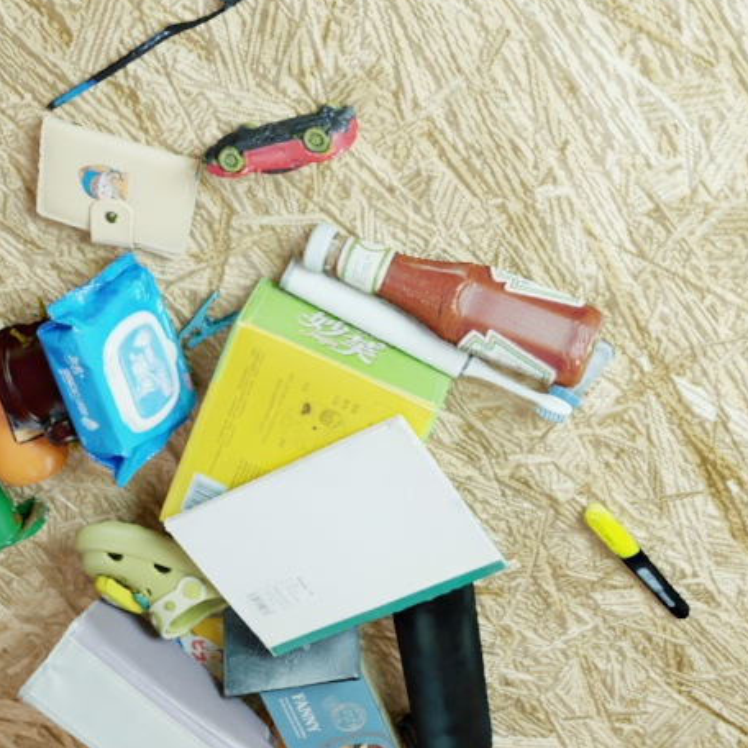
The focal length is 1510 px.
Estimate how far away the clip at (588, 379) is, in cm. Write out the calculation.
Opposite edges: (605, 340), (562, 401)
True size across the line of sight ~ 5.2 cm
Apparent size = sqrt((605 - 562)**2 + (401 - 340)**2) = 75 px
Distance = focal length * true size / apparent size = 1510 * 5.2 / 75 = 104.7 cm
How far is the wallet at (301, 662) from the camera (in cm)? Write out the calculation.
Opposite edges: (223, 653), (361, 655)
True size across the line of sight ~ 11.1 cm
Apparent size = sqrt((361 - 223)**2 + (655 - 653)**2) = 138 px
Distance = focal length * true size / apparent size = 1510 * 11.1 / 138 = 121.5 cm
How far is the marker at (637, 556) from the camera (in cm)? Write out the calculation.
Opposite edges: (587, 505), (687, 617)
True size across the line of sight ~ 11.3 cm
Apparent size = sqrt((687 - 587)**2 + (617 - 505)**2) = 150 px
Distance = focal length * true size / apparent size = 1510 * 11.3 / 150 = 113.8 cm
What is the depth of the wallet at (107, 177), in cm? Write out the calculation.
Opposite edges: (37, 165), (193, 213)
True size across the line of sight ~ 11.5 cm
Apparent size = sqrt((193 - 37)**2 + (213 - 165)**2) = 163 px
Distance = focal length * true size / apparent size = 1510 * 11.5 / 163 = 106.5 cm
